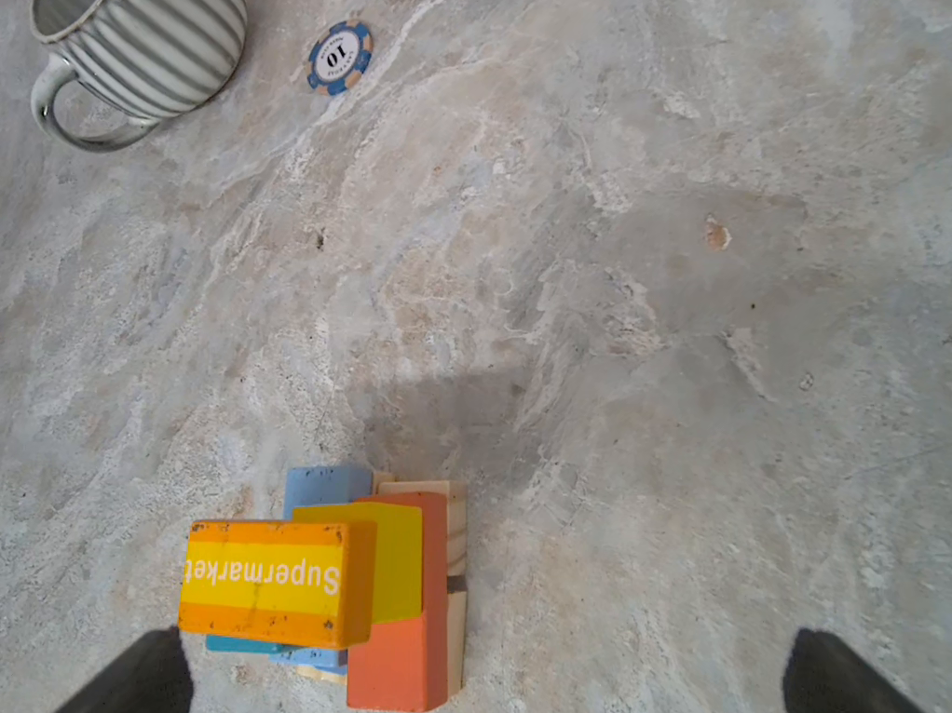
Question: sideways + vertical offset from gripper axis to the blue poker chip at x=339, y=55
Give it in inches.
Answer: left by 2.8 inches and up by 2.0 inches

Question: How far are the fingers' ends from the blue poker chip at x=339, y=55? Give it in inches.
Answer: 11.7 inches

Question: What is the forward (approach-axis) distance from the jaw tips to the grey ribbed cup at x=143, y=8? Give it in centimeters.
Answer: 27.1 centimeters

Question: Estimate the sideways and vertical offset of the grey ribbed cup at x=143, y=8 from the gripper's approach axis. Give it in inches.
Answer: left by 6.3 inches and up by 2.9 inches

